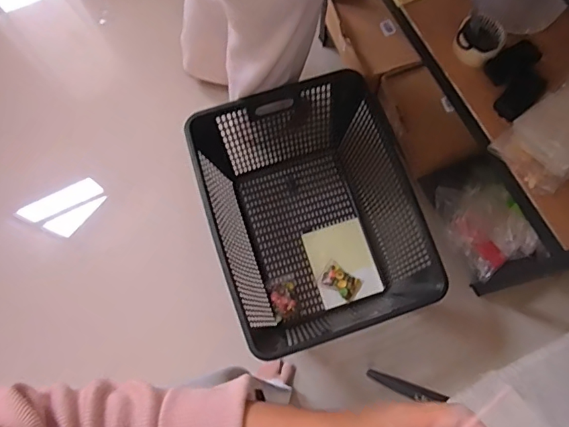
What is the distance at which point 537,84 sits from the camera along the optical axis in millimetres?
860

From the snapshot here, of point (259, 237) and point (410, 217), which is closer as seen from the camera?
point (410, 217)

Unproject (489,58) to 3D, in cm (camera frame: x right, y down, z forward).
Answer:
(39.0, -29.5, 87.6)

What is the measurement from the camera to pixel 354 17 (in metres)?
1.27

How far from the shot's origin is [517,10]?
911 millimetres

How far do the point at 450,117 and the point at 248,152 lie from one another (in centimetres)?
53.4

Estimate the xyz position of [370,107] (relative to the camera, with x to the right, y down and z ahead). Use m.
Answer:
(0.210, -0.258, 1.140)

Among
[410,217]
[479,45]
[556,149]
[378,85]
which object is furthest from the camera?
[378,85]

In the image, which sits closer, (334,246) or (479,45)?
(479,45)

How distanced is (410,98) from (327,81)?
22.5 cm

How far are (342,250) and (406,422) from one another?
1.01 meters

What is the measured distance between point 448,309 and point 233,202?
75.1cm

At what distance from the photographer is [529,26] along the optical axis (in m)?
0.93

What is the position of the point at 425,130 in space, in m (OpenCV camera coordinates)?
(0.362, -0.212, 1.194)

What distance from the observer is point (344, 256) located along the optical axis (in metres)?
1.30

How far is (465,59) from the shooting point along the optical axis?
896 mm

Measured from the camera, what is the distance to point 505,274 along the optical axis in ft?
3.76

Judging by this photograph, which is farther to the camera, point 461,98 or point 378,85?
point 378,85

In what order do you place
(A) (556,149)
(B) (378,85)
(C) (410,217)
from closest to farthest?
(A) (556,149)
(C) (410,217)
(B) (378,85)

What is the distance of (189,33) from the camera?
1.31 metres

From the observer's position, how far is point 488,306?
55.00 inches

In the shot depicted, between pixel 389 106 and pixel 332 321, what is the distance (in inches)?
22.89

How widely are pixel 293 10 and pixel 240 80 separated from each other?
0.31 metres
